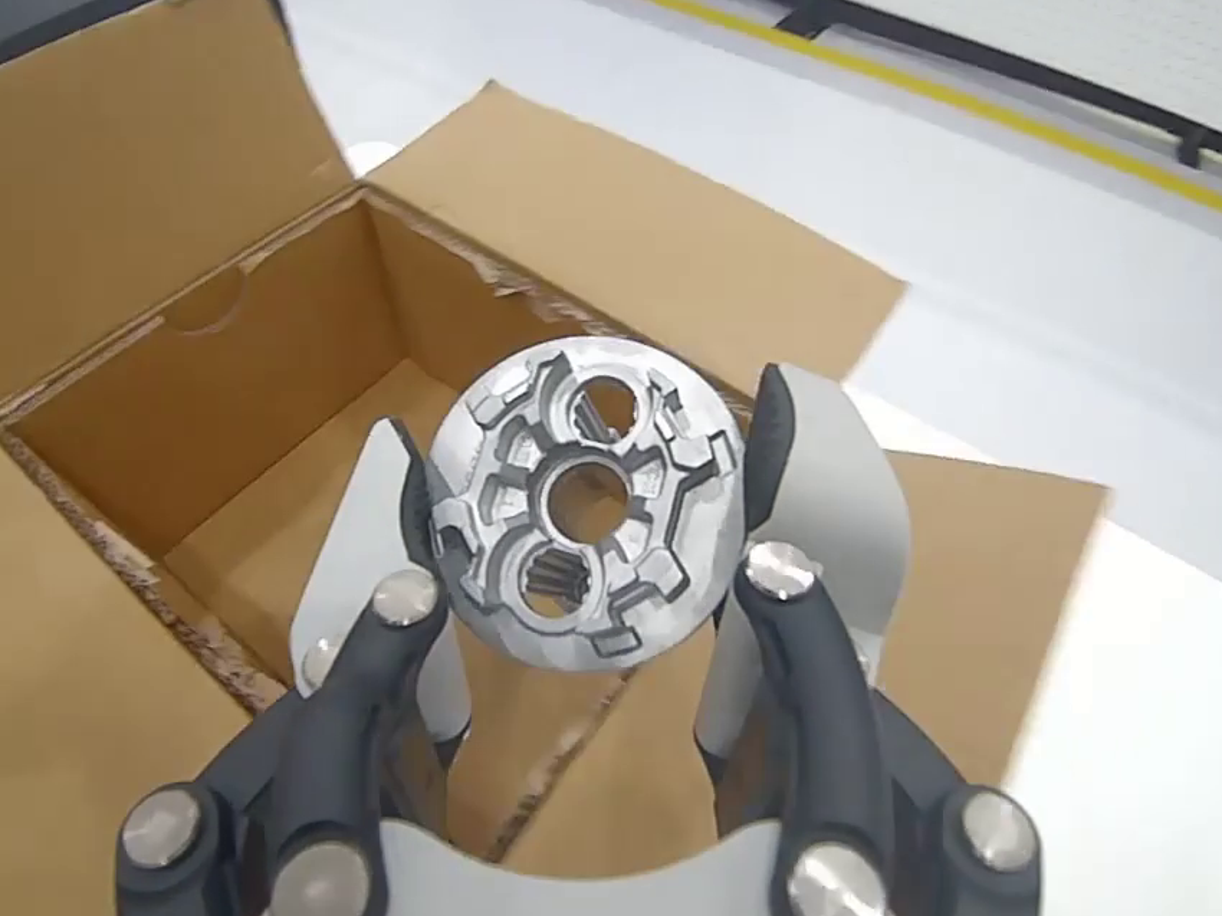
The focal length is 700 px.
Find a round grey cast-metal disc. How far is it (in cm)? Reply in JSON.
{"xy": [610, 598], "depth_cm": 10.2}
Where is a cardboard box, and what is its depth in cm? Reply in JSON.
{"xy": [131, 230], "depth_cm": 33.7}
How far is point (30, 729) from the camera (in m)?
0.225
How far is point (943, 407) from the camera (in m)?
1.331
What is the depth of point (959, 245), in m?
1.630
